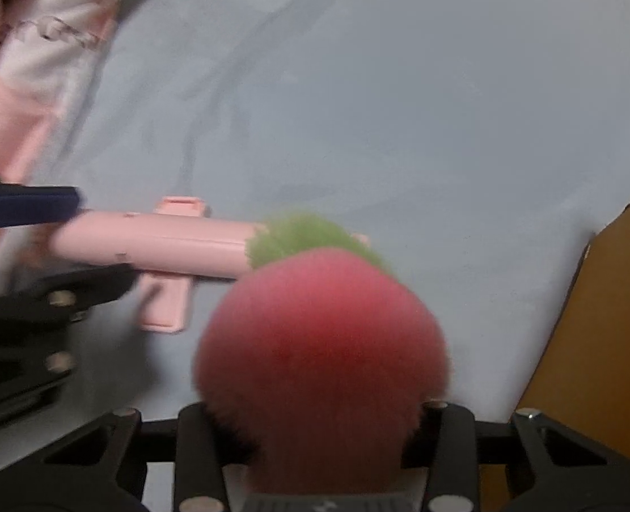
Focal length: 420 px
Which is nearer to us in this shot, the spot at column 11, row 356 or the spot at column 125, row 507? The spot at column 125, row 507
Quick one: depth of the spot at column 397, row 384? Roughly 9.0 centimetres
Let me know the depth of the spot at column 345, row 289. Roughly 9.9 centimetres
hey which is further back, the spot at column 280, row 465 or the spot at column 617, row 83 The spot at column 617, row 83
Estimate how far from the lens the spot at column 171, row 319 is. Roughly 21.0 centimetres
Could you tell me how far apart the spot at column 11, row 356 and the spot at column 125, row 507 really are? Roughly 8.0 centimetres
